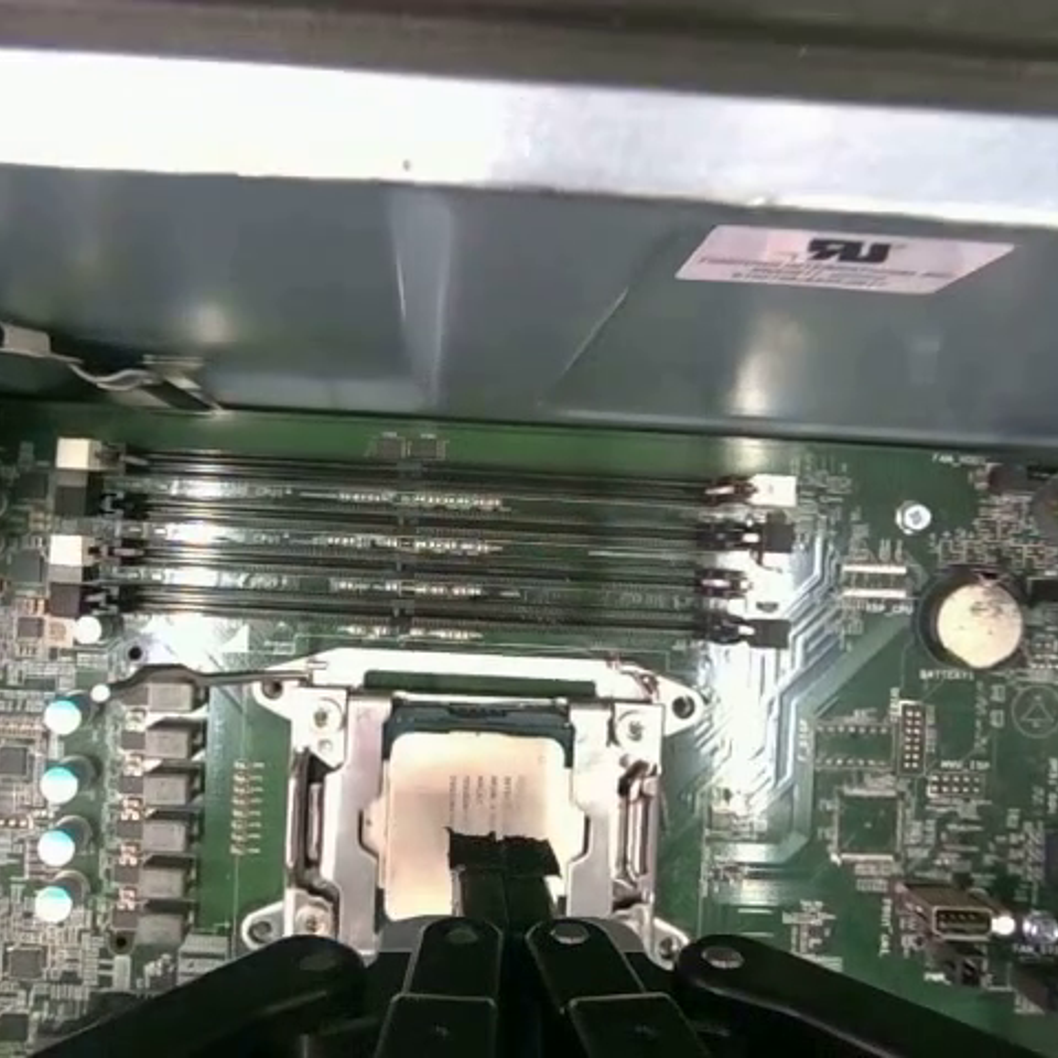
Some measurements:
> With the camera looking straight north, which compass direction, west or east, leads from the round coin battery @ (975, 620) toward the cpu @ (444, 787)?
West.
> Reading the scene right to left like a line of text, which comes first, the cpu @ (444, 787) or the round coin battery @ (975, 620)?
The round coin battery.
